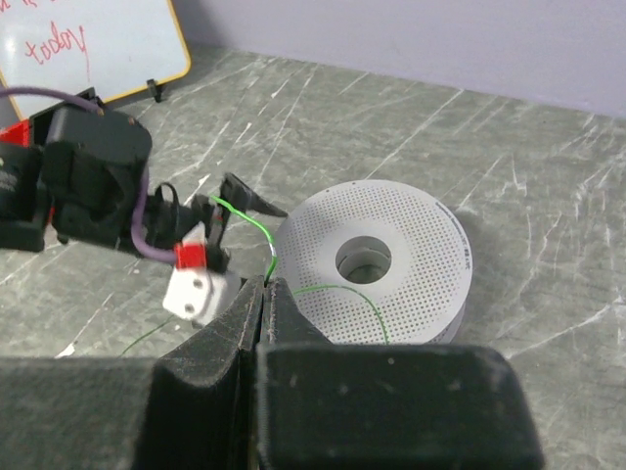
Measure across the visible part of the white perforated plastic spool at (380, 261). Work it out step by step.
Physical span ≈ 18.5 cm
Opposite edges: (279, 261), (471, 261)
Span in the image = 471 - 279 = 192 px
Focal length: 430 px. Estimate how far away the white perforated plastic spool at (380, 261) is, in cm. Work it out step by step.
Distance = focal length · physical span / span in the image = 430 · 18.5 / 192 = 41.4 cm
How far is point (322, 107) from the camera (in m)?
0.654
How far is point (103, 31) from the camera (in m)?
0.736
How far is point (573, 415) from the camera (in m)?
0.360
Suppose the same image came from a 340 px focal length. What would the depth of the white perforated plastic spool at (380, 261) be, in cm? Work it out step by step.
Distance = focal length · physical span / span in the image = 340 · 18.5 / 192 = 32.8 cm
